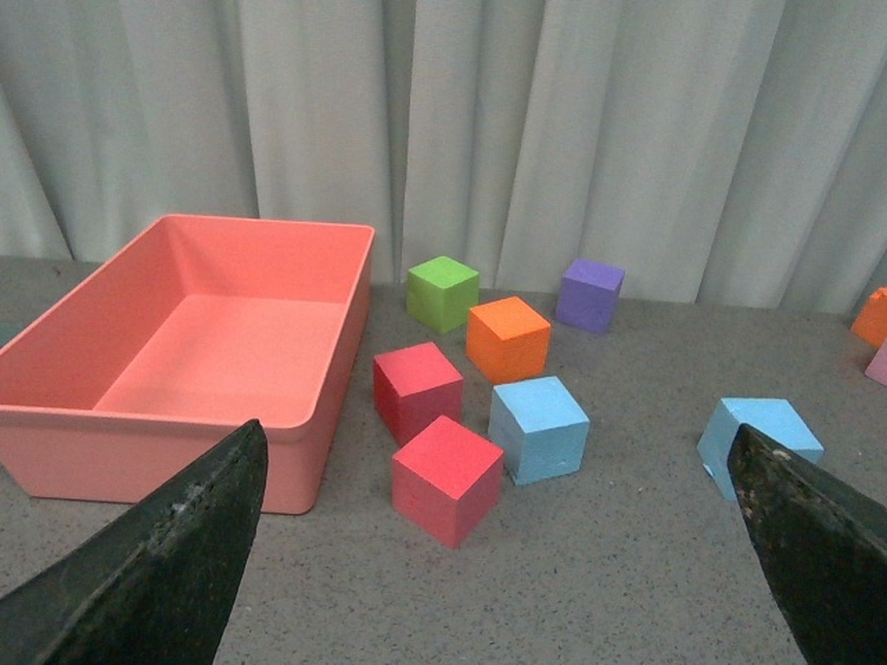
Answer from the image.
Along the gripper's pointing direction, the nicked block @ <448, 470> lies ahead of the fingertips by 20.8 cm.
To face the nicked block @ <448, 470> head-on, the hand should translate 0.6 cm to the left and 20.3 cm down.
